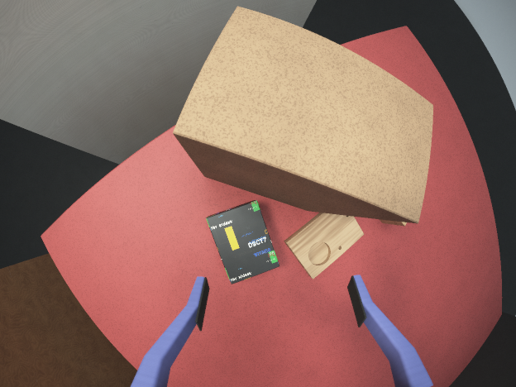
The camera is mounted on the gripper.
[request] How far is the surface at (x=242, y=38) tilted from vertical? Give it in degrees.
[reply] 90 deg.
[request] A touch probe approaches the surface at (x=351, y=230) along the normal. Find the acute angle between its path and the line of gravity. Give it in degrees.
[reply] 0 deg.
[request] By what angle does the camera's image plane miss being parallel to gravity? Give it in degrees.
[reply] 81 deg.
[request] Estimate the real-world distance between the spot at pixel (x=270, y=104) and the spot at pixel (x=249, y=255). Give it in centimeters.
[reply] 20.3cm.
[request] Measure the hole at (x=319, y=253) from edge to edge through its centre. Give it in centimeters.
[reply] 3.4cm.
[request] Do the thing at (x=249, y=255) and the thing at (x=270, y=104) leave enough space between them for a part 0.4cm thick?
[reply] Yes.
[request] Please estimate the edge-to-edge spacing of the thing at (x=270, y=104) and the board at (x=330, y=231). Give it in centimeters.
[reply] 1.4cm.
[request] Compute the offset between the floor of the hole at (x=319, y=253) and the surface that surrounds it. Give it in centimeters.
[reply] 0.7cm.
